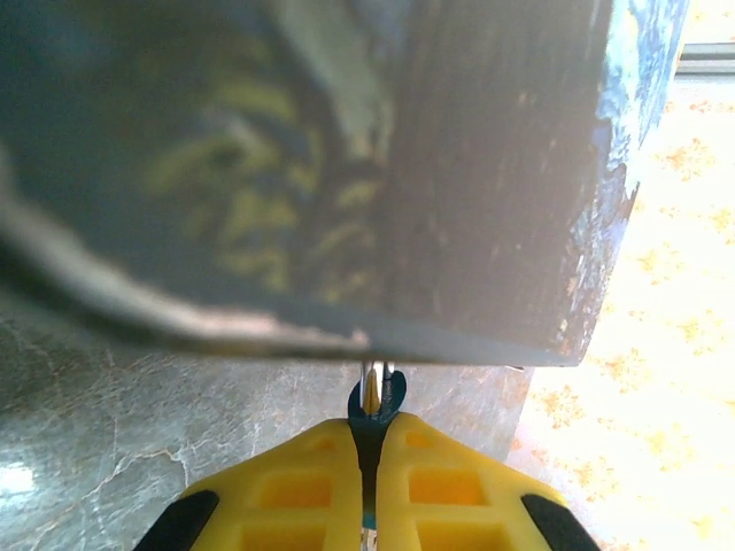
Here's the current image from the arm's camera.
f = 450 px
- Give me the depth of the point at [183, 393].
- 10.9 cm
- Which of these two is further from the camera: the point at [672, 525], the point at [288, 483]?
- the point at [672, 525]
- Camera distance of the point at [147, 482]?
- 10.7 cm
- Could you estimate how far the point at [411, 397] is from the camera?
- 23.3 cm
